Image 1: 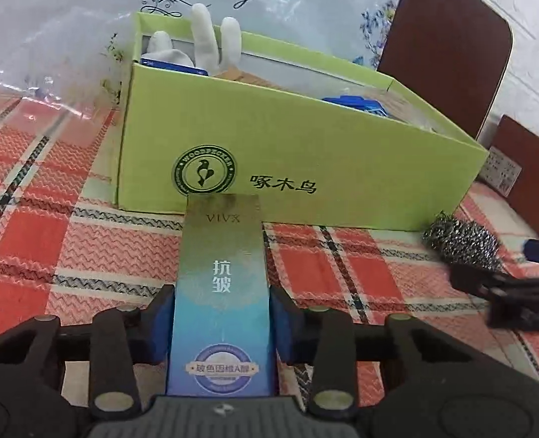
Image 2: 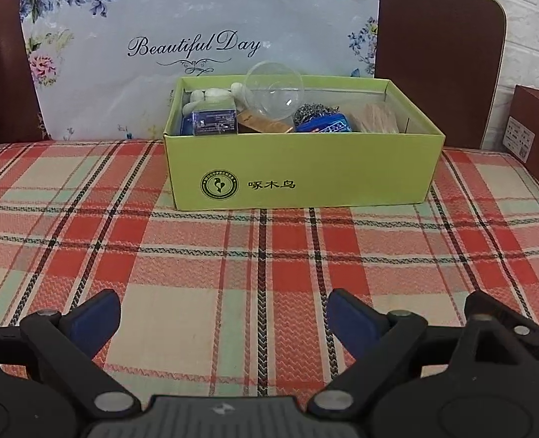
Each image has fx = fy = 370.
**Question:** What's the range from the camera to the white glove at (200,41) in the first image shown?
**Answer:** About 11.0 in

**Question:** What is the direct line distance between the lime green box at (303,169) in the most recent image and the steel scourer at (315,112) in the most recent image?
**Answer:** About 3.2 in

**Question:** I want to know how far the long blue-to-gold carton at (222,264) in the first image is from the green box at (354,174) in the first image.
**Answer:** About 4.8 in

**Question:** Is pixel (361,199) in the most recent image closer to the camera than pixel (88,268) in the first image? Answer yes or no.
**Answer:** No

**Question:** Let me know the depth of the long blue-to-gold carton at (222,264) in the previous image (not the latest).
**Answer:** About 5.9 in

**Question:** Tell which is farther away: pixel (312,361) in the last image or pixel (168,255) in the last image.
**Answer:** Pixel (168,255) in the last image

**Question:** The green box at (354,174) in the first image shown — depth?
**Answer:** About 9.3 in

